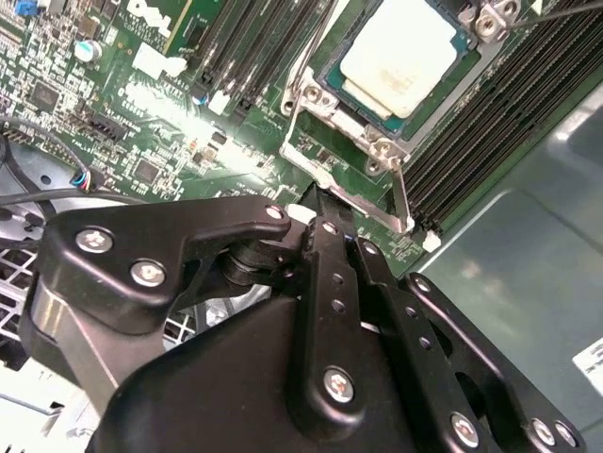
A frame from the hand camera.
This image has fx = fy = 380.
[INFO] farther object (the surface at 343,264 | the surface at 280,133): surface at 280,133
[INFO] estimated depth of the surface at 430,298 (inches): 4
[INFO] viewer distance to the surface at 562,21 (inches): 7
[INFO] viewer distance to the surface at 119,34 (inches): 7
[INFO] the surface at 310,52 depth from viewpoint (inches): 7
[INFO] estimated depth of the surface at 285,75 (inches): 7
